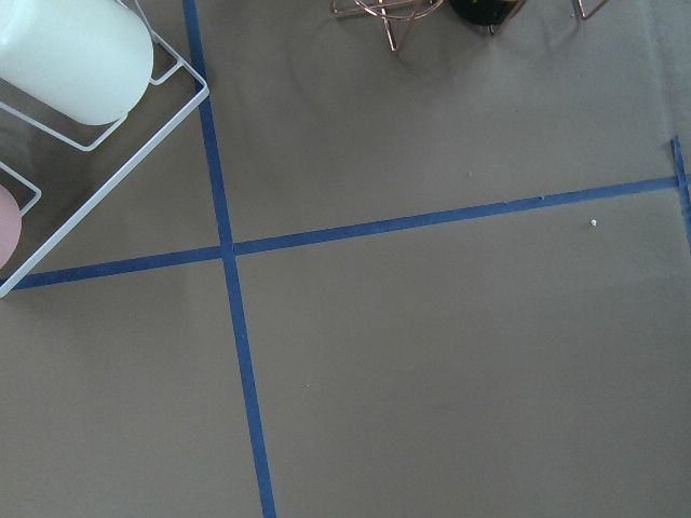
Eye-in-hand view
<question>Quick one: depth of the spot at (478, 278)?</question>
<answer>Roughly 0.419 metres from the viewpoint.</answer>
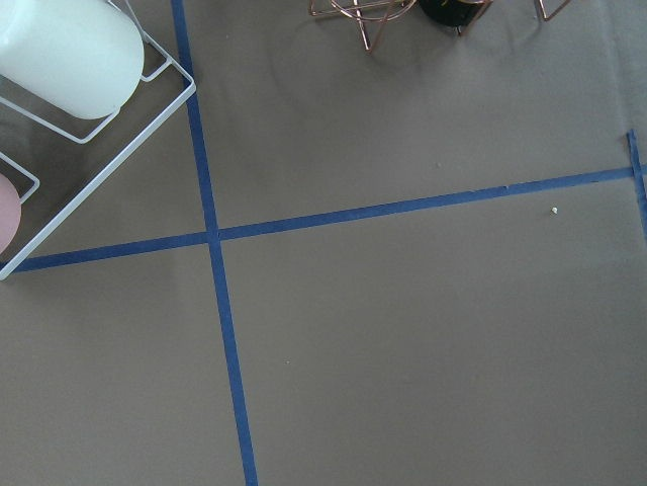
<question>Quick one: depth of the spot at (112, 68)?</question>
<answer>Roughly 0.292 metres from the viewpoint.</answer>
